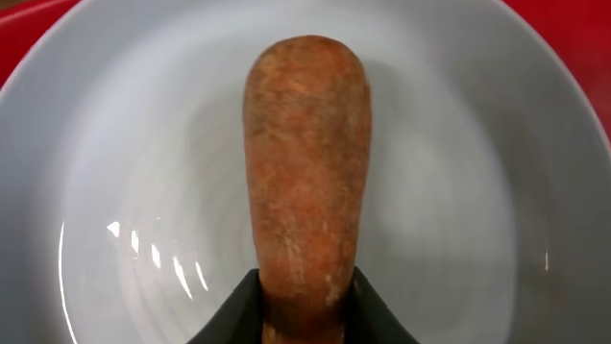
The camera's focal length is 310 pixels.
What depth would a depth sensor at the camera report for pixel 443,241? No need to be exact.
10 cm

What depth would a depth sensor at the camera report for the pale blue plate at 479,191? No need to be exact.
10 cm

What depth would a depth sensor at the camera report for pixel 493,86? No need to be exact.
9 cm

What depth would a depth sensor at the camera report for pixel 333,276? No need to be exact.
8 cm

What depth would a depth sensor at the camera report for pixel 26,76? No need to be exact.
9 cm

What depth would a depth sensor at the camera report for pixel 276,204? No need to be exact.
8 cm

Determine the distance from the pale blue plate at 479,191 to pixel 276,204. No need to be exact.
7 cm

